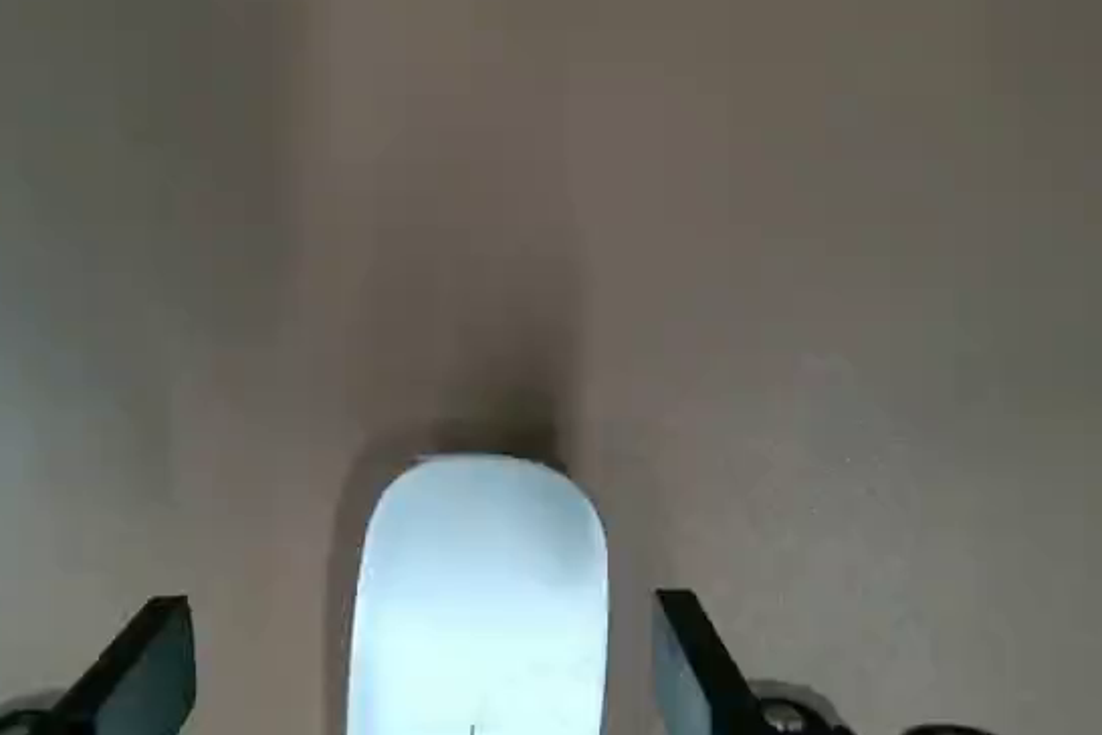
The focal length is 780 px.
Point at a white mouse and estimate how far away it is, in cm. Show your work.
Location: (481, 608)
Opposite edges: (355, 627), (607, 637)
Span in pixels = √((607 - 355)² + (637 - 627)²) = 252 px
True span ≈ 5.7 cm
Distance from the camera = focal length · true span / span in pixels = 780 · 5.7 / 252 = 17.6 cm
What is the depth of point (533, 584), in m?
0.176
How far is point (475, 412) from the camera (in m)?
0.193
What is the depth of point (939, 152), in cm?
18.4
